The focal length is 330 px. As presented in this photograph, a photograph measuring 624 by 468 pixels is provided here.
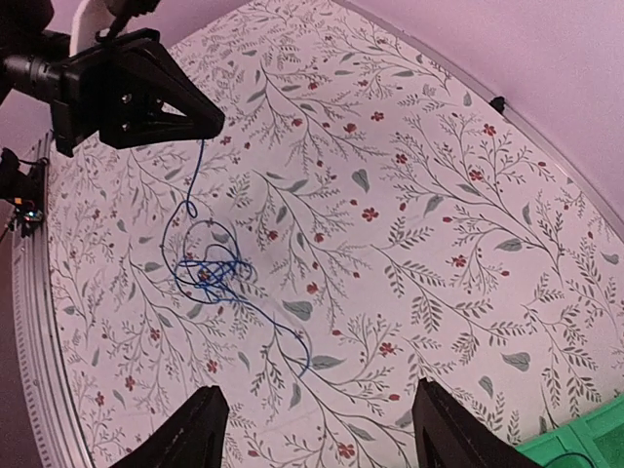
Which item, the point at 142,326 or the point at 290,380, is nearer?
the point at 290,380

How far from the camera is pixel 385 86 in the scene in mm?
428

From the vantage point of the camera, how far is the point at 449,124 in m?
0.38

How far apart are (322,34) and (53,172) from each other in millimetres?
615

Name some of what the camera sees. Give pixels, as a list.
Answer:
- blue strand (194,178)

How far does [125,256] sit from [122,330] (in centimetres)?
10.3

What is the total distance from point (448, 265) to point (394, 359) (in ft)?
0.35

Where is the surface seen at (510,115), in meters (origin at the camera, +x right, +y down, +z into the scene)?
(0.270, -0.160, 0.382)

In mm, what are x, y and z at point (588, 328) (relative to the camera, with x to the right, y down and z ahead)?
(281, 98, 249)

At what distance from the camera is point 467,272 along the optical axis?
30.7 cm

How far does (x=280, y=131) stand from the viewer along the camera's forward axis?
43.3 centimetres

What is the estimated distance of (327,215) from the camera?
0.37 meters

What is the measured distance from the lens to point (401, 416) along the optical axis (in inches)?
10.50

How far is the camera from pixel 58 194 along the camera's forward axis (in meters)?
0.52

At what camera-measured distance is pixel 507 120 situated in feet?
1.24

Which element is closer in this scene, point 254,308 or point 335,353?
point 335,353

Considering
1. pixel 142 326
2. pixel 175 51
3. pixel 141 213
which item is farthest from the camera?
pixel 175 51

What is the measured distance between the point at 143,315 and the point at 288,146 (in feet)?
0.93
